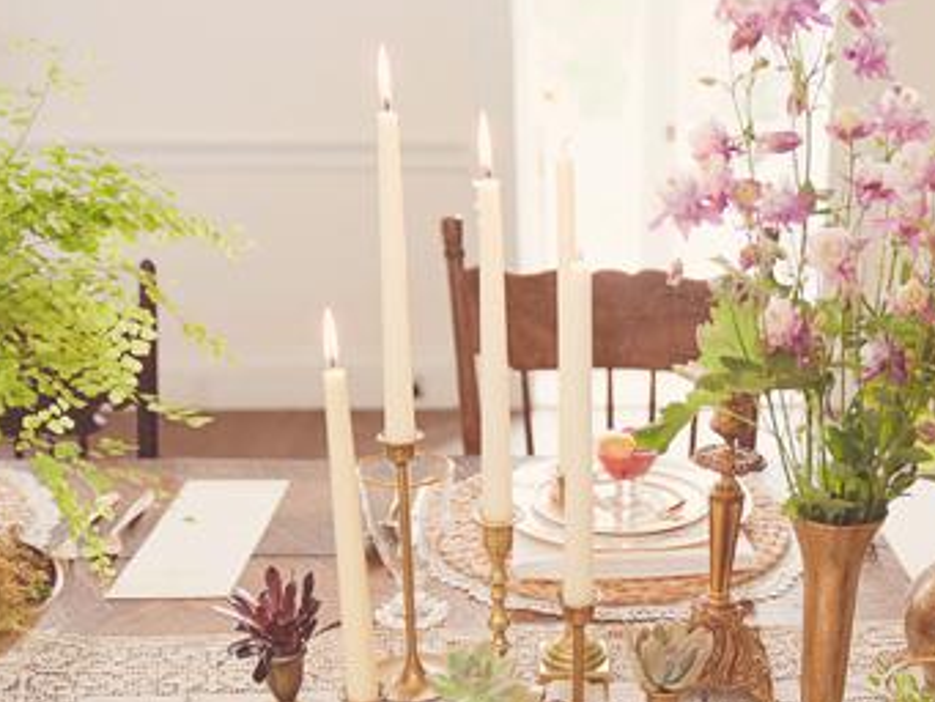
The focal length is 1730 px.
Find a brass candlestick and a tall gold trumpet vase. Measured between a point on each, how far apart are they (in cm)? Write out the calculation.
Brass candlestick: at (719, 601), depth ≈ 124.7 cm
Tall gold trumpet vase: at (823, 662), depth ≈ 114.8 cm
Offset across the image ≈ 7.5 cm
Depth offset = 124.7 - 114.8 = 9.9 cm
Straight-line distance = √(offset across the image² + depth offset²) = √(7.5² + 9.9²) = 12.4 cm
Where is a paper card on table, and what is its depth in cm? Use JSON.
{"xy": [201, 541], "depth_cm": 145.5}
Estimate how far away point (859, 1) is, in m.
1.062
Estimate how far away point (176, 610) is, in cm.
135.1
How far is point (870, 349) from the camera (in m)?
1.089
